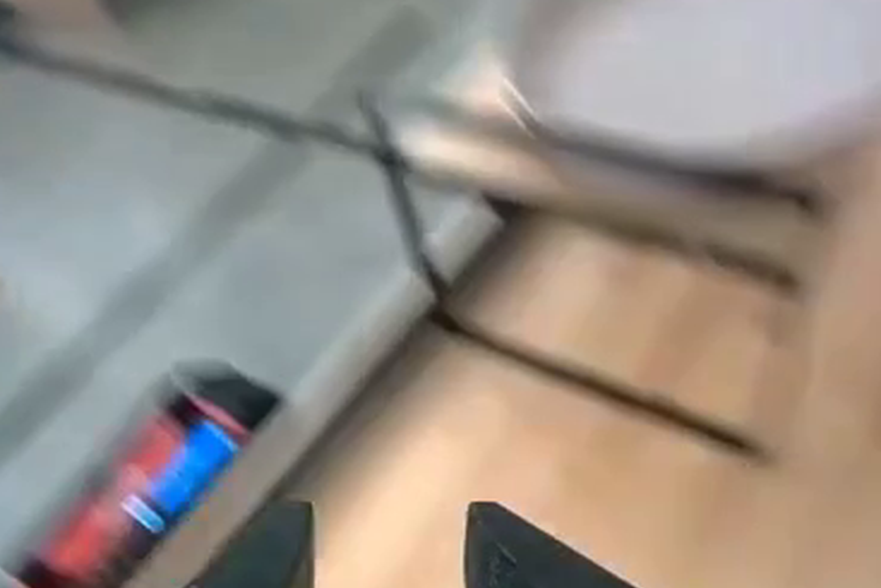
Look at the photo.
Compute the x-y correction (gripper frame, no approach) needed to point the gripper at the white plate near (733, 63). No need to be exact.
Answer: The gripper should go 7 in to the right and 3 in up.
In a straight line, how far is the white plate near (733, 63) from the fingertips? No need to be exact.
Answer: 13 in away.
